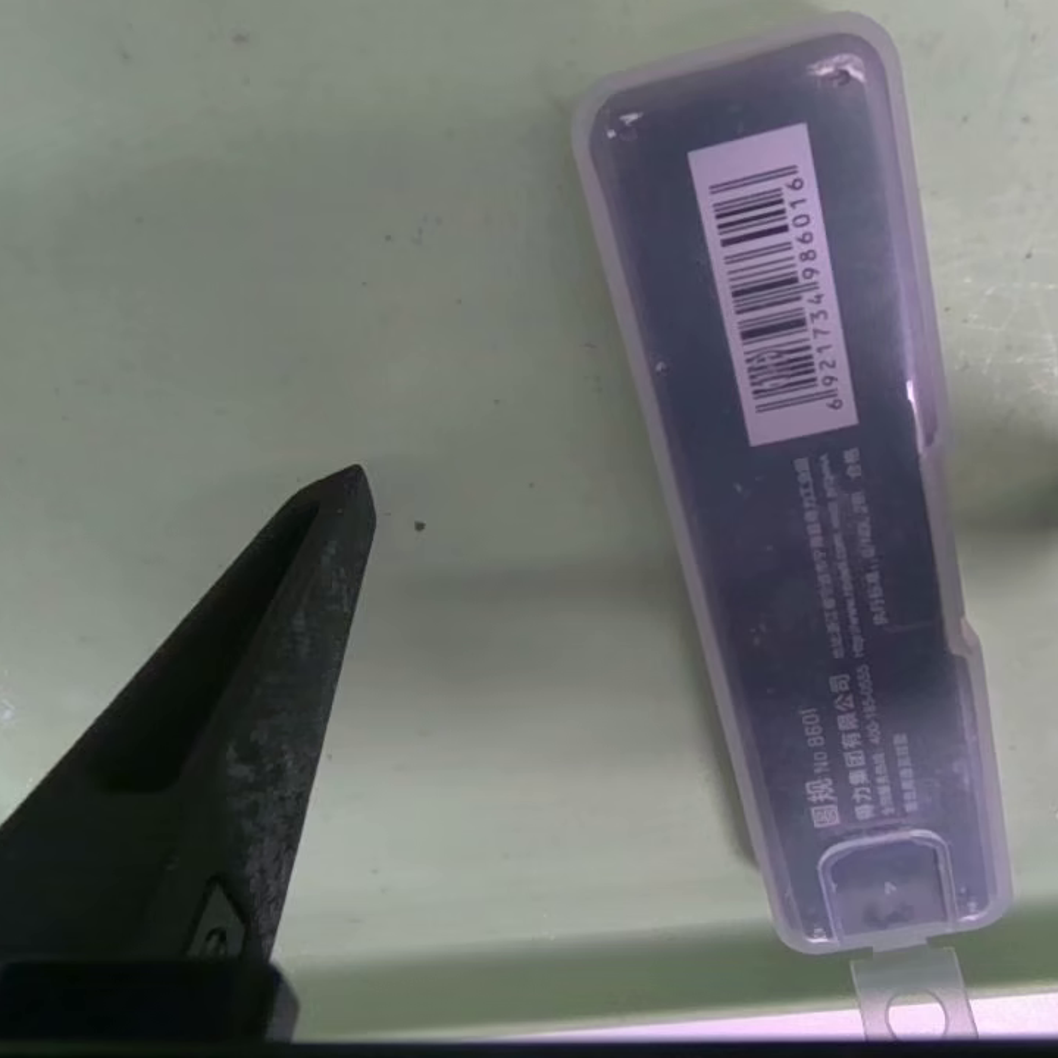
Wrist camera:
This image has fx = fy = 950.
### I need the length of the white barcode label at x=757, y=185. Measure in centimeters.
3.4

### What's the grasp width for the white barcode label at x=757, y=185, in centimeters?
1.3

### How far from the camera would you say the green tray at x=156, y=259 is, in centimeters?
12.2

